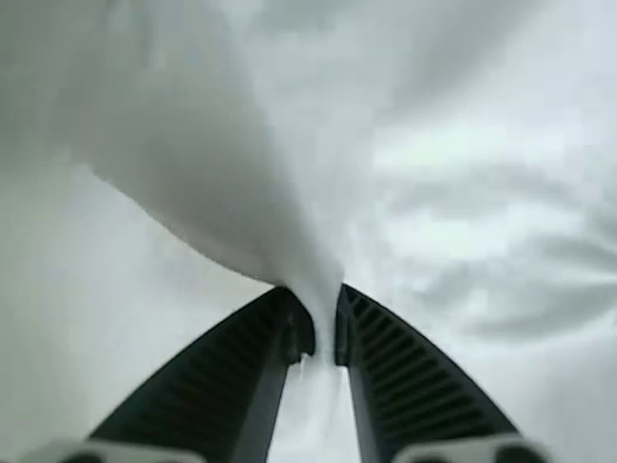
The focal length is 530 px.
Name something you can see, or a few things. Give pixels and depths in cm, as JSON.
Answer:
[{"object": "white shirt", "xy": [453, 173], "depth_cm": 14.6}]

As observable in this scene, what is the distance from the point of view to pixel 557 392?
17.9cm

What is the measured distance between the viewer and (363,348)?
0.11 metres

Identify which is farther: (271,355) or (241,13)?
(241,13)

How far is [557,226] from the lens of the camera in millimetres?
151

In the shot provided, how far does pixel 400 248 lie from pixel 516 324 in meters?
0.05

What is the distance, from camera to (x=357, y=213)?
0.498 feet

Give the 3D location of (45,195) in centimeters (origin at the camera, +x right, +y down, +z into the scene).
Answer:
(-7.8, -1.1, 16.6)

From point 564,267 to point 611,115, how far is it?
1.83 inches

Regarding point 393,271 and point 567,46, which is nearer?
point 567,46

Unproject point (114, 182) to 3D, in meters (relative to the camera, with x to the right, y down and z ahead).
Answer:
(-0.056, -0.014, 0.160)

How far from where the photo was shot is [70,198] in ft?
0.54

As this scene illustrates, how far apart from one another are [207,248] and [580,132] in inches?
4.37

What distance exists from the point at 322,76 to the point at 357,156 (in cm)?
2.3

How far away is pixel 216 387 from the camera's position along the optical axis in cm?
9.6

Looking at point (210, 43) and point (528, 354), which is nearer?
point (210, 43)

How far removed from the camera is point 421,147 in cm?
14.3

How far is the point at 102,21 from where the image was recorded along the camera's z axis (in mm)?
141
